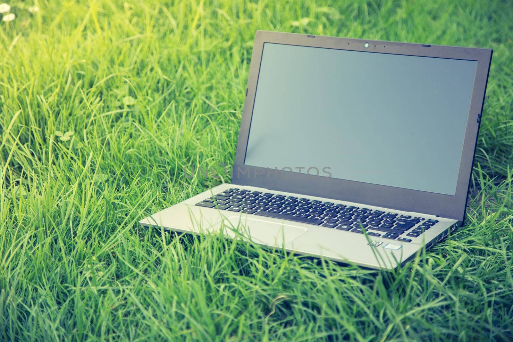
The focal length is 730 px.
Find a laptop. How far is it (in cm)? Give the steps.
Position in the image: (347, 148)
Edge pixels: (145, 225), (486, 87)
Span in the image = √((486 − 145)² + (225 − 87)²) = 368 px
Real span ≈ 47.9 cm
Distance from the camera = focal length × real span / span in the image = 730 × 47.9 / 368 = 95.0 cm
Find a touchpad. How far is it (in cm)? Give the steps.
Position in the image: (262, 230)
Edge pixels: (223, 225), (306, 231)
Span in the image = √((306 − 223)² + (231 − 225)²) = 83 px
Real span ≈ 10.0 cm
Distance from the camera = focal length × real span / span in the image = 730 × 10.0 / 83 = 88.0 cm
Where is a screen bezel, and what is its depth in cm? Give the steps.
Position in the image: (355, 187)
Edge pixels: (240, 129), (476, 135)
Span in the image = √((476 − 240)² + (135 − 129)²) = 236 px
Real span ≈ 30.9 cm
Distance from the camera = focal length × real span / span in the image = 730 × 30.9 / 236 = 95.6 cm
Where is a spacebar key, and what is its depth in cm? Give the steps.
Position in the image: (289, 218)
Edge pixels: (255, 212), (322, 222)
Span in the image = √((322 − 255)² + (222 − 212)²) = 68 px
Real span ≈ 8.3 cm
Distance from the camera = focal length × real span / span in the image = 730 × 8.3 / 68 = 89.1 cm
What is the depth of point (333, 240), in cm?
85.0
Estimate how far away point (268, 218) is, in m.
0.91
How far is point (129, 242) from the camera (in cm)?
92.4
